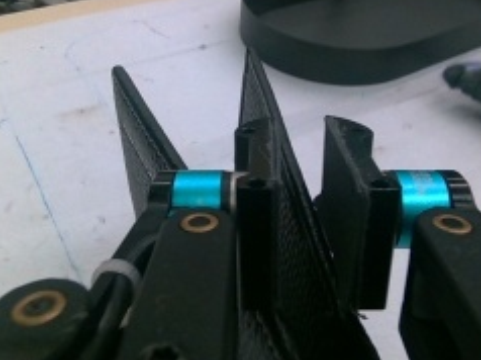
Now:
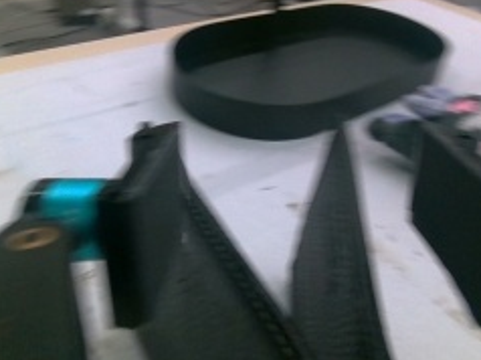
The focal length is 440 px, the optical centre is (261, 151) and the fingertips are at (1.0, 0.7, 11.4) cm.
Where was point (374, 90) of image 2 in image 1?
[455, 34]
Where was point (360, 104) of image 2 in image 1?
[440, 49]
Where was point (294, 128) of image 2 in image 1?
[369, 73]
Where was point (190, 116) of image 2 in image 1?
[264, 59]
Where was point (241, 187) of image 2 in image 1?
[316, 130]
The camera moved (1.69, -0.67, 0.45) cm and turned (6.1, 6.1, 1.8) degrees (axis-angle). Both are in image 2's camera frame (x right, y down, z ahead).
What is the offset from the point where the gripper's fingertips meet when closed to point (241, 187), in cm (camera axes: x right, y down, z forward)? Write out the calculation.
In image 1: (316, 130)
Lens distortion: small
Corrected for the turn = (316, 130) rotated by (-6.1, -6.1, -1.8) degrees = (269, 176)
Shift in x = 269 − 241 = 28 px
Pixels from centre = 269 − 261 = 8 px
Depth = (focal length × move right − pixels from centre × move ahead) ÷ shift = (440 × 1.69 − 8 × 0.45) ÷ 28 = (743.6 − 3.6) ÷ 28 = 740 ÷ 28 = 26.4 cm
Right of the camera = (x − centre x) × depth ÷ focal length = (241 − 261) × 26.4 ÷ 440 = -1.2 cm
Down from the camera = (y − centre y) × depth ÷ focal length = (187 − 151) × 26.4 ÷ 440 = 2.2 cm
From the fingertips = (right, down, depth) − fingertips = (-1.2, 2.2, 26.4) − (1.0, 0.7, 11.4) = (-2.2, 1.5, 15.0) cm
Between the fingers? no
